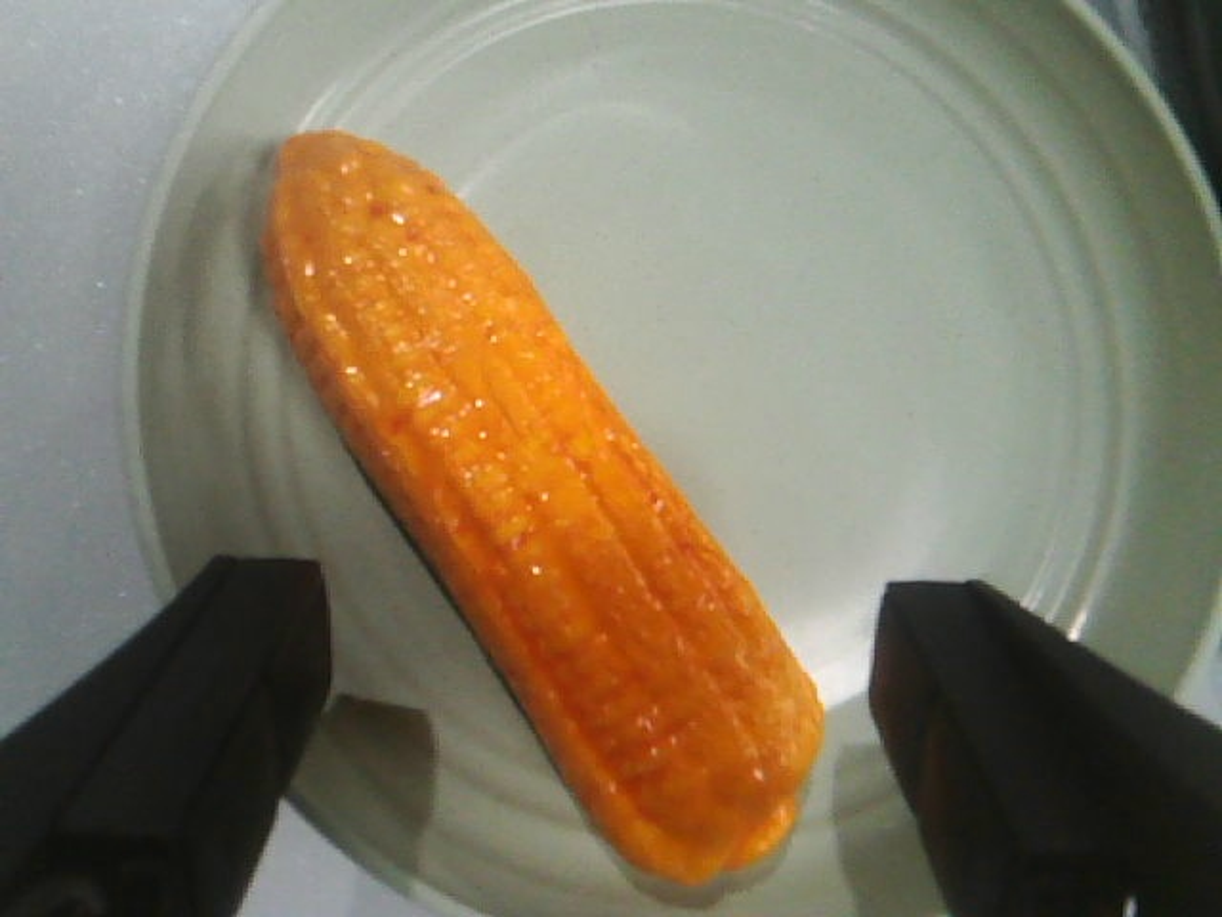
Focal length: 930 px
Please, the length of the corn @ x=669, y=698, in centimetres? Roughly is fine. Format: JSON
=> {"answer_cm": 13}
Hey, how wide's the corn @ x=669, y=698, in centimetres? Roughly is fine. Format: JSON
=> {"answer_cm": 4}
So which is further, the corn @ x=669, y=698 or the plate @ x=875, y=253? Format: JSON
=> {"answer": "plate"}
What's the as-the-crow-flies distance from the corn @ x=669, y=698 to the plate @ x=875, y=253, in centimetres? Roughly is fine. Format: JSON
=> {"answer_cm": 10}
